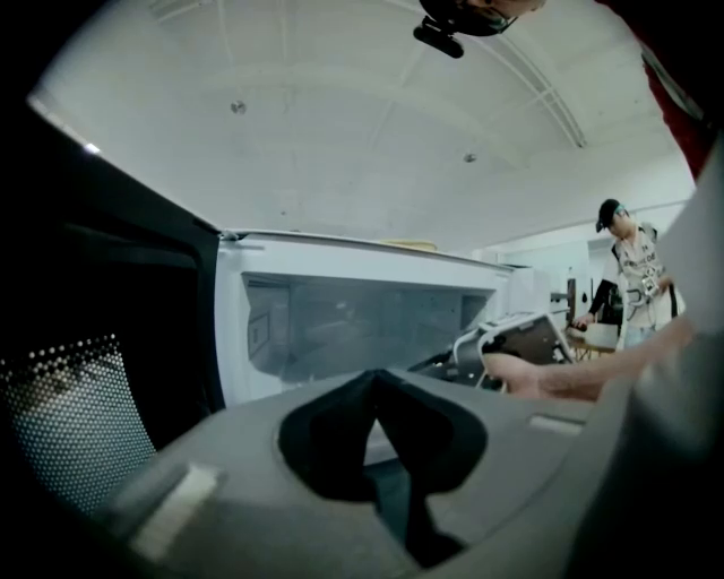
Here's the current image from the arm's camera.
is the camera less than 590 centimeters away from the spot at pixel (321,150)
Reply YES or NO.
YES.
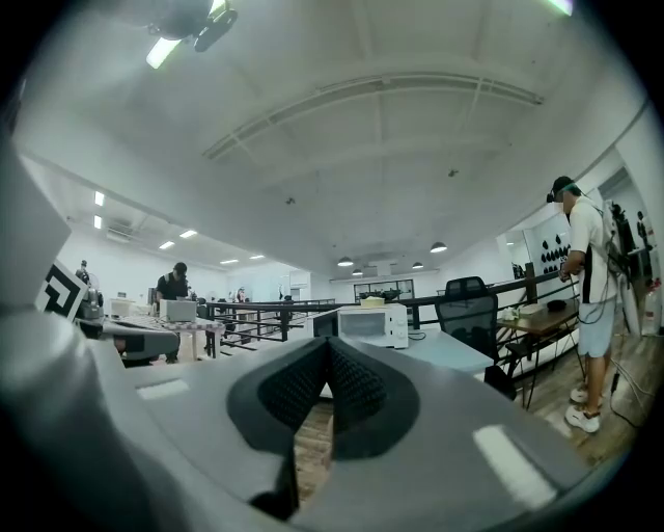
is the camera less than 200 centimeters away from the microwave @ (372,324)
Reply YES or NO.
YES.
